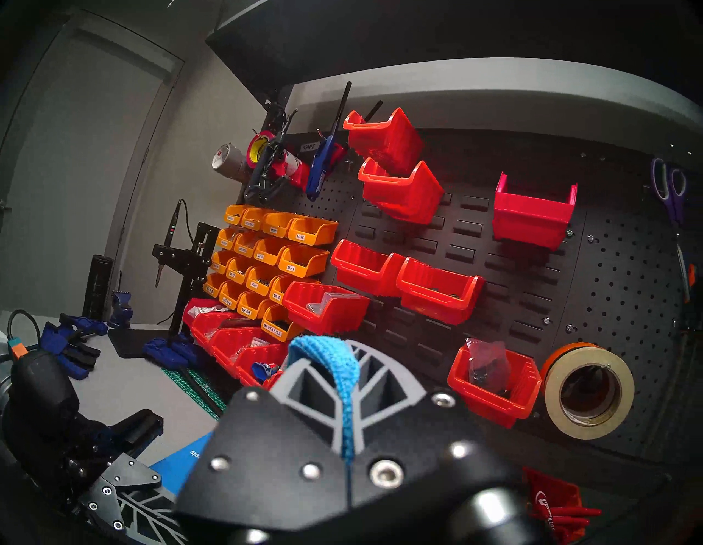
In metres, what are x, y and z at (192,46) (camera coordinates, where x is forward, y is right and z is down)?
(1.755, -1.241, -1.794)

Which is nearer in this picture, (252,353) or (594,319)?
(594,319)

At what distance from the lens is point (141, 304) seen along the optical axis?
1.571 m

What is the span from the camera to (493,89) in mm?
609

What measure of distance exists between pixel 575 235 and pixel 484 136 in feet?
0.855

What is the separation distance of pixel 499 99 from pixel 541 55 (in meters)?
0.172

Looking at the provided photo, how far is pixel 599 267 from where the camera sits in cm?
37.0

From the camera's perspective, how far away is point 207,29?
5.783 ft

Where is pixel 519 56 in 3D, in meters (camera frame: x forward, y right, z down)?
(0.457, 0.363, -0.451)

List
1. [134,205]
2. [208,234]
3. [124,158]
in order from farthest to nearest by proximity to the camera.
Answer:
[134,205] > [124,158] > [208,234]

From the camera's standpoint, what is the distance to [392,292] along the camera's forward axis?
18.04 inches

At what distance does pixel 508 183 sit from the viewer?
468 millimetres

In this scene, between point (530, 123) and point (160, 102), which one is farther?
point (160, 102)

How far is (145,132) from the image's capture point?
5.738 feet

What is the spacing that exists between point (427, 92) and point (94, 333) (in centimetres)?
113.7

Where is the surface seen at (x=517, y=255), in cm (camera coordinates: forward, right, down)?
(44.3, 29.8, -2.5)

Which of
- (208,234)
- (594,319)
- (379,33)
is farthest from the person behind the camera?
(208,234)

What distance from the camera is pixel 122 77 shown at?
145.9 cm

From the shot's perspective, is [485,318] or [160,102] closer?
[485,318]

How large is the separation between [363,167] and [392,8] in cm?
35.5

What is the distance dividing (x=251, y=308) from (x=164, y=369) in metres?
0.261

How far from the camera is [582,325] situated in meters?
0.373

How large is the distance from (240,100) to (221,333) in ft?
4.034
